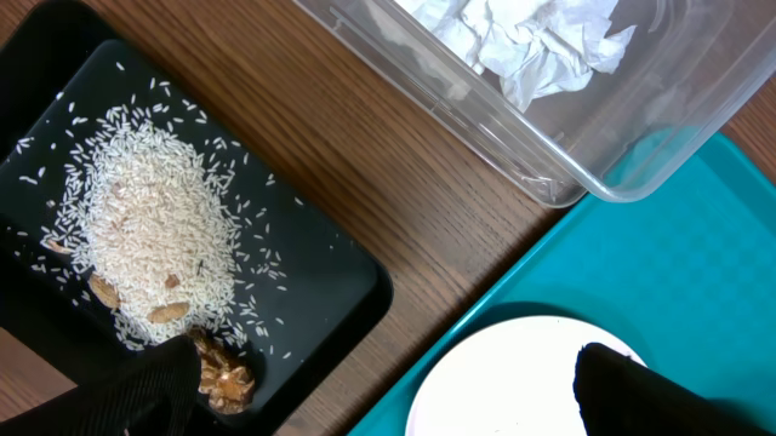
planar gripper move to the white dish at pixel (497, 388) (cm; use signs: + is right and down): +8.1, +16.9
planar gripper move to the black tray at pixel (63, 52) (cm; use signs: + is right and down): -20.9, -5.8
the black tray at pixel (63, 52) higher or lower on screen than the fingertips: higher
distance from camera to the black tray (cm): 25.1
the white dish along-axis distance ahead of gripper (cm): 13.7
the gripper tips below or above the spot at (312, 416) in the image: above
